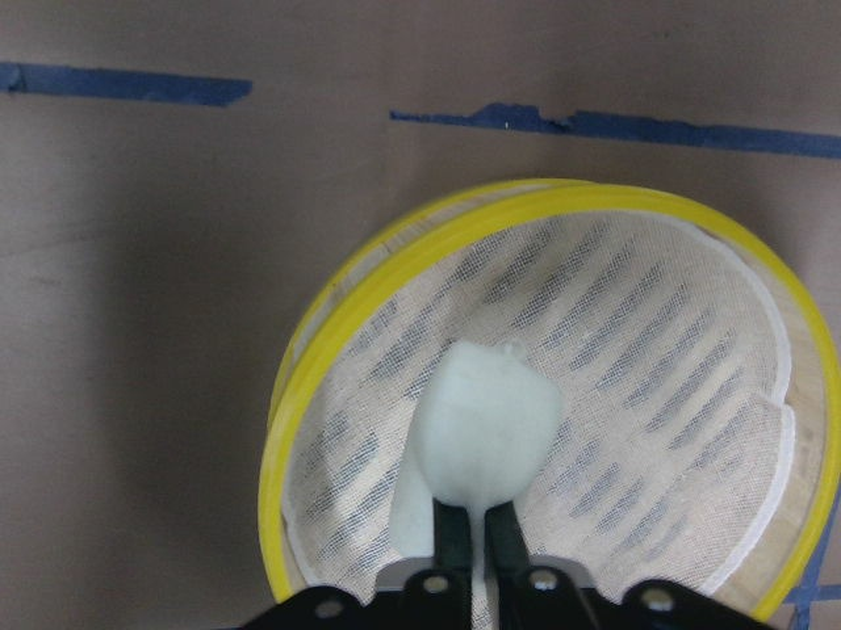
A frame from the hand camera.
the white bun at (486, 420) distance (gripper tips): 0.03 m
